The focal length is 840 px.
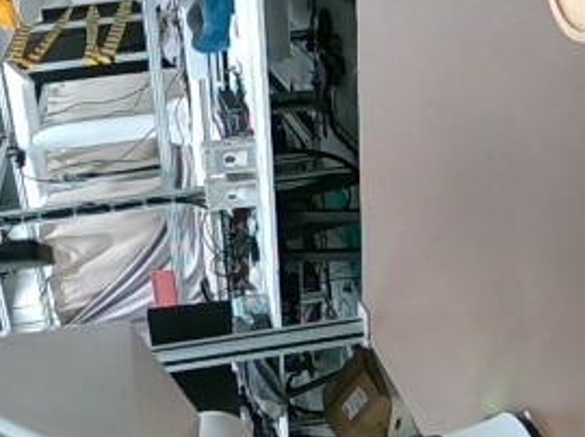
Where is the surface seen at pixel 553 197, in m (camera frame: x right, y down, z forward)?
(0.253, -0.019, 0.842)

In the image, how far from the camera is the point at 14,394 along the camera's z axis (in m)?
0.14

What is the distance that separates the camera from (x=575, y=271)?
819 mm

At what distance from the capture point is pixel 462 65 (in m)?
1.03

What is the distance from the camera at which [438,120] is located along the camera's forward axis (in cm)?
113.2

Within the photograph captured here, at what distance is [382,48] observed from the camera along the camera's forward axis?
1348 millimetres

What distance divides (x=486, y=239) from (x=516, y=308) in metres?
0.10

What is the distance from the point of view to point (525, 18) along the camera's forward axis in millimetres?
858

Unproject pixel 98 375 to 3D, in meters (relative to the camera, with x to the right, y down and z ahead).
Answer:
(-0.038, 0.031, 0.160)

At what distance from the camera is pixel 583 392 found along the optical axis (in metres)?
0.82

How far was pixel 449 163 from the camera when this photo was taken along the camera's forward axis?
3.654 ft

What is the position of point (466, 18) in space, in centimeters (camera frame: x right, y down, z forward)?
(20.0, -23.1, 100.5)

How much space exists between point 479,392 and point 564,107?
1.455 feet

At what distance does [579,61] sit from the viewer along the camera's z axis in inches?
30.31

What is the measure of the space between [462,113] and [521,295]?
244 millimetres
